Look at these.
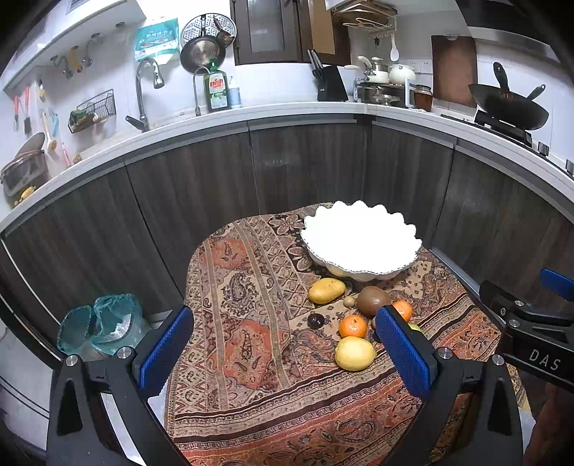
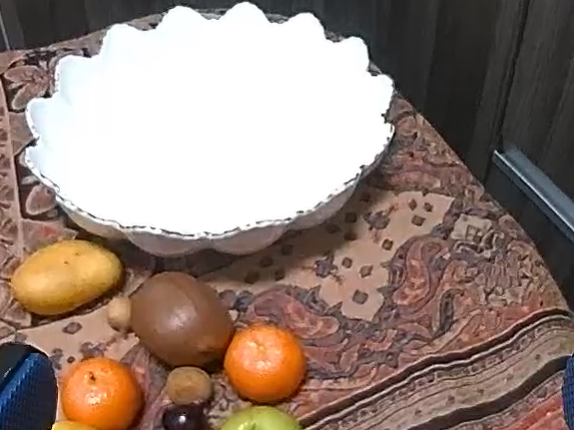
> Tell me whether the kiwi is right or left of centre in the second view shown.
left
